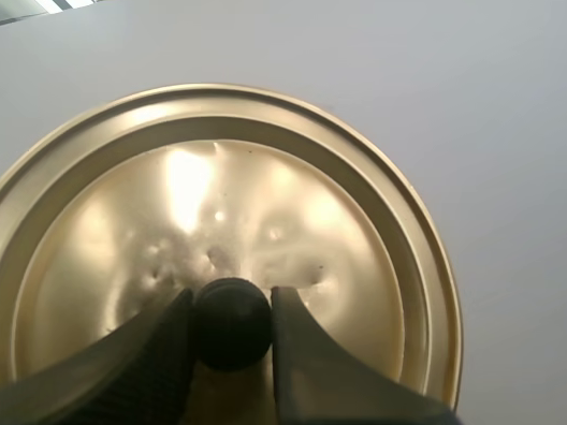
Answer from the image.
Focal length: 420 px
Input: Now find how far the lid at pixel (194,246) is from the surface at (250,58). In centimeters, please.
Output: 23.4
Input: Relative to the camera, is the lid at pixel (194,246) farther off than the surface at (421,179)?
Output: No.
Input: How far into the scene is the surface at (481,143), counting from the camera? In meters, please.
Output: 0.313
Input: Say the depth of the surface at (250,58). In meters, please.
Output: 0.333
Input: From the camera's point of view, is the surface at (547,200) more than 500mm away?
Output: No.
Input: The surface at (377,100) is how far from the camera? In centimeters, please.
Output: 32.3
